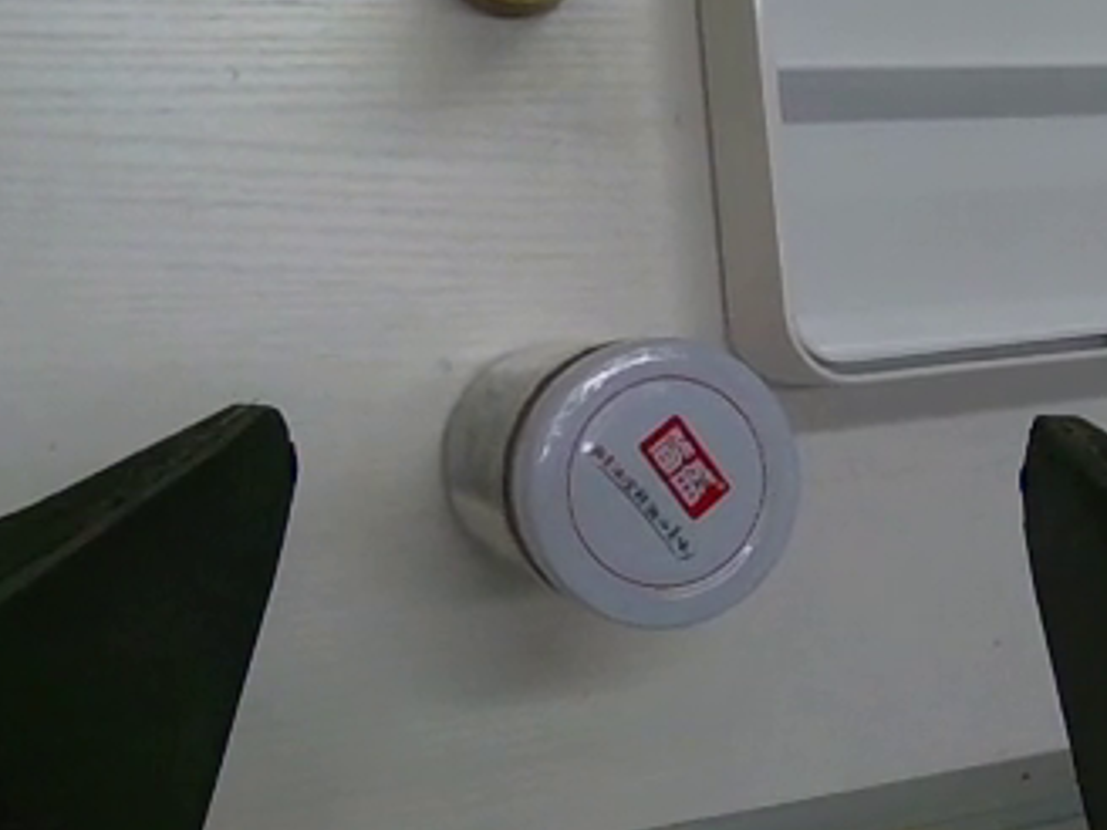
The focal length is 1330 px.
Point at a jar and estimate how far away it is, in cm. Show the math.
Location: (629, 467)
Opposite edges: (621, 342), (621, 622)
Span in the image = 622 - 342 = 280 px
Real span ~ 5.7 cm
Depth = focal length * real span / span in the image = 1330 * 5.7 / 280 = 27.1 cm
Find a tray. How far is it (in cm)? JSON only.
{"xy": [1095, 28], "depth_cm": 43.5}
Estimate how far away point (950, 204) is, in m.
0.411
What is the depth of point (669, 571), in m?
0.275
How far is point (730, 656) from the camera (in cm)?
38.1
